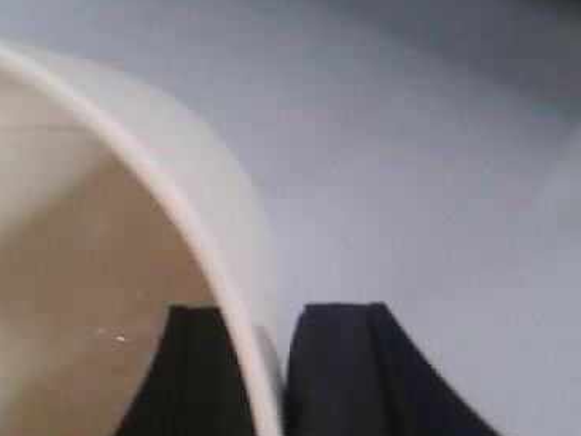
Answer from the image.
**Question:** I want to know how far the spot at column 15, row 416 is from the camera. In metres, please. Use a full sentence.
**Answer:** From the lens, the spot at column 15, row 416 is about 0.179 metres away.

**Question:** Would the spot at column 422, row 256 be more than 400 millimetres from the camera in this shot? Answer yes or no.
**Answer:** Yes.

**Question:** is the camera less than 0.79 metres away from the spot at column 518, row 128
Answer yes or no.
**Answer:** No.

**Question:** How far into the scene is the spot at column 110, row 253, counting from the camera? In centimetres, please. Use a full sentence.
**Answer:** The spot at column 110, row 253 sits 18.1 centimetres from the camera.

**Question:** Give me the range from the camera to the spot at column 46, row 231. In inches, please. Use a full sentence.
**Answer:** Relative to the camera, the spot at column 46, row 231 sits at a depth of 7.0 inches.

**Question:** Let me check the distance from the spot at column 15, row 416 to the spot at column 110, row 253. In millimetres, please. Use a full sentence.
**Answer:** distance from the spot at column 15, row 416 to the spot at column 110, row 253 is roughly 40 millimetres

